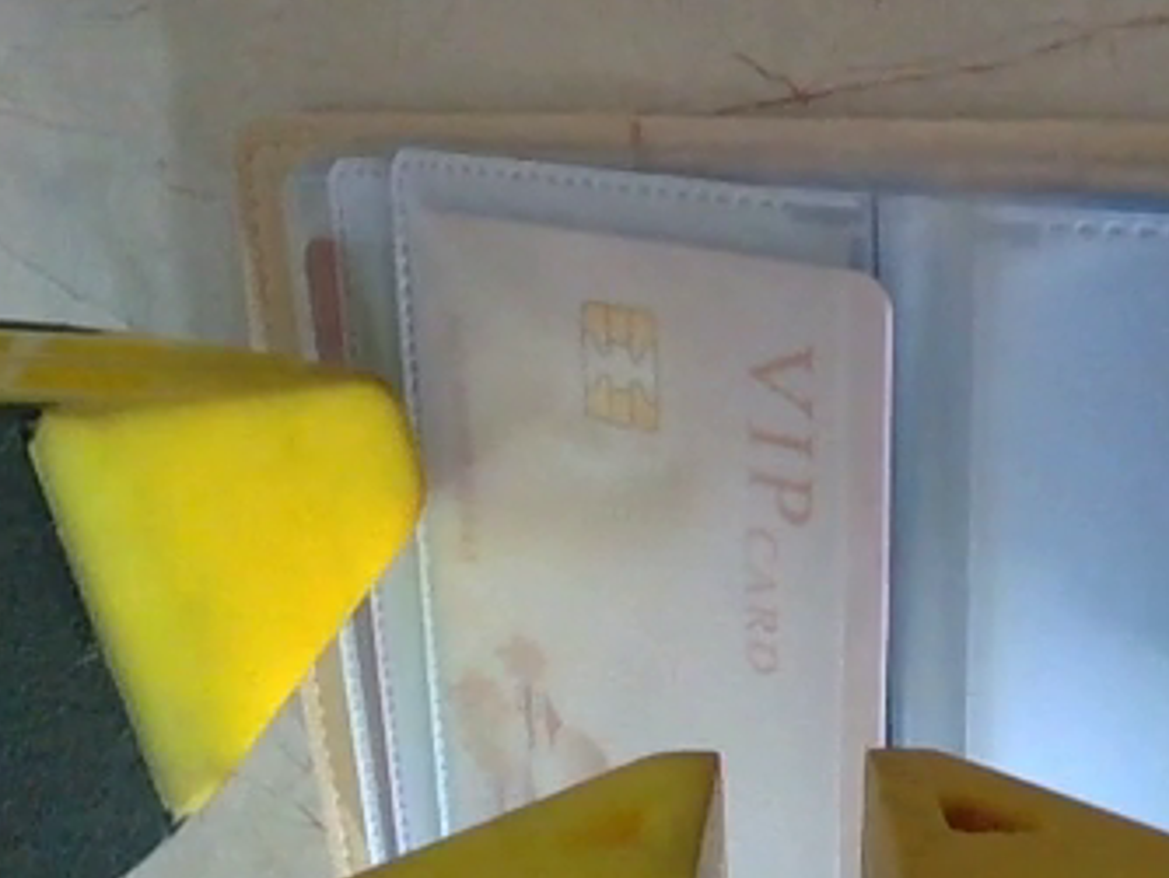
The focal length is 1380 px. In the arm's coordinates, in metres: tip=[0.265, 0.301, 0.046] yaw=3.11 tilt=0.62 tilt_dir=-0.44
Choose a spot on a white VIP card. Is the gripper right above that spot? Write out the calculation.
White VIP card: at (663, 480)
Where the gripper would land: (966, 665)
Offset right in the image ≈ -0.032 m
Offset up in the image ≈ 0.010 m
Image right, in the arm's axes = (cos(yaw), sin(yaw)) = (cos(3.11), sin(3.11)) = (-1.000, 0.032)
Image up, in the arm's axes = (-sin(yaw), cos(yaw)) = (-0.032, -1.000)
Move = offset right * image right + offset up * image up = -0.032 * (-1.000, 0.032) + 0.010 * (-0.032, -1.000) = (0.032, -0.011) m
Target = tip + move = (0.265, 0.301) + (0.032, -0.011) = (0.297, 0.290) m
Distance to move = sqrt(0.032^2 + (-0.011)^2) = 0.034 m
Lined up (within 0.02 m)? 0.034 >= 0.02, so no
